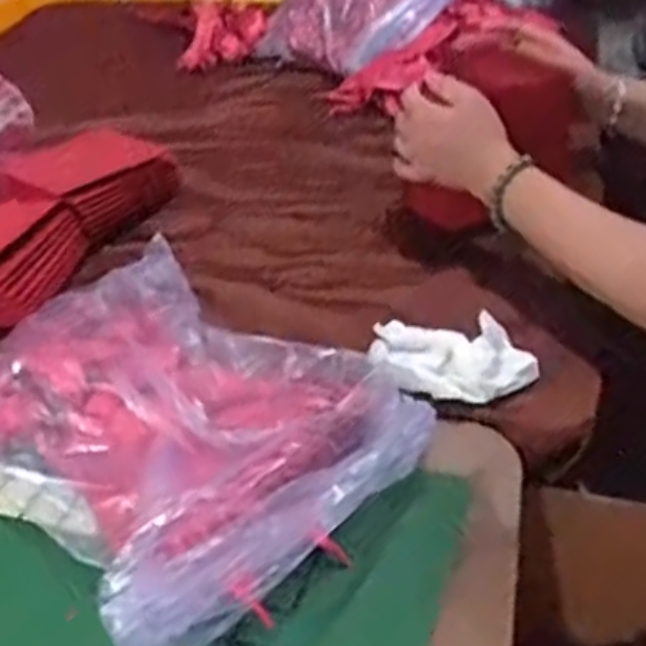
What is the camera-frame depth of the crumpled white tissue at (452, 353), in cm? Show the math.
Edges: (388, 372), (535, 356)
True size across the line of sight ≈ 11.8 cm
Apparent size = √((535 - 388)² + (372 - 356)²) = 148 px
Focal length ≈ 890 px
Depth = focal length × true size / apparent size = 890 × 11.8 / 148 = 71.0 cm
